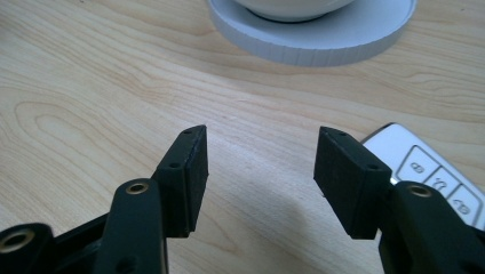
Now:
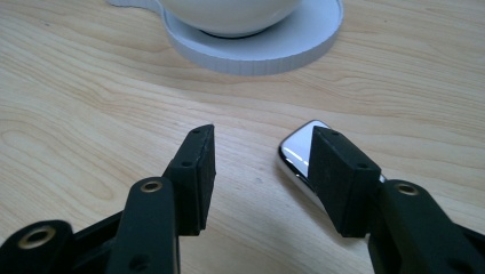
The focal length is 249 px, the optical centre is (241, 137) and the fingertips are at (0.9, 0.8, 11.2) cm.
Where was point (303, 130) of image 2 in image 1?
[382, 133]
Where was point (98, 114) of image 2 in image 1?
[138, 102]
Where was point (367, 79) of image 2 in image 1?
[446, 76]
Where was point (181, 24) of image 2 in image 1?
[228, 2]
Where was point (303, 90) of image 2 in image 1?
[370, 87]
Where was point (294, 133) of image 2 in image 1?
[373, 135]
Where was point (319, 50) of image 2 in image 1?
[389, 41]
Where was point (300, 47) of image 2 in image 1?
[366, 37]
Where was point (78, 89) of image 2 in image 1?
[115, 73]
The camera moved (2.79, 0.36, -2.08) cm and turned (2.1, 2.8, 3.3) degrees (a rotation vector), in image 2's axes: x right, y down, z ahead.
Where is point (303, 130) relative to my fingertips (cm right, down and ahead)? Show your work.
Match in image 1: (382, 133)
Lens distortion: small
With the camera's turn undone = (382, 133) rotated by (-2.1, -2.8, -3.3) degrees = (366, 135)
Disparity in x = 366 - 303 = 63 px
Pixels from centre = 366 - 241 = 125 px
Depth = (focal length * move right - pixels from centre * move ahead) / disparity = (249 * 2.79 - 125 * (-2.08)) / 63 = (694.71 - (-260)) / 63 = 954.71 / 63 = 15.2 cm
Right of the camera = (x - centre x) * depth / focal length = (303 - 241) * 15.2 / 249 = 3.8 cm
Down from the camera = (y - centre y) * depth / focal length = (130 - 137) * 15.2 / 249 = -0.4 cm
From the fingertips = (right, down, depth) - fingertips = (3.8, -0.4, 15.2) - (0.9, 0.8, 11.2) = (2.9, -1.2, 4.0) cm
Is that point where the fingertips would close? no
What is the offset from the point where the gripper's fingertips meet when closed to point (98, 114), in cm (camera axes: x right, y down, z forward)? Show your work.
Match in image 1: (138, 102)
Lens distortion: small
With the camera's turn undone = (138, 102) rotated by (-2.1, -2.8, -3.3) degrees = (122, 117)
Disparity in x = 122 - 98 = 24 px
Pixels from centre = 122 - 241 = -119 px
Depth = (focal length * move right - pixels from centre * move ahead) / disparity = (249 * 2.79 - (-119) * (-2.08)) / 24 = (694.71 - 247.52) / 24 = 447.19 / 24 = 18.6 cm
Right of the camera = (x - centre x) * depth / focal length = (98 - 241) * 18.6 / 249 = -10.7 cm
Down from the camera = (y - centre y) * depth / focal length = (114 - 137) * 18.6 / 249 = -1.7 cm
From the fingertips = (right, down, depth) - fingertips = (-10.7, -1.7, 18.6) - (0.9, 0.8, 11.2) = (-11.6, -2.5, 7.4) cm
Is that point where the fingertips would close? no
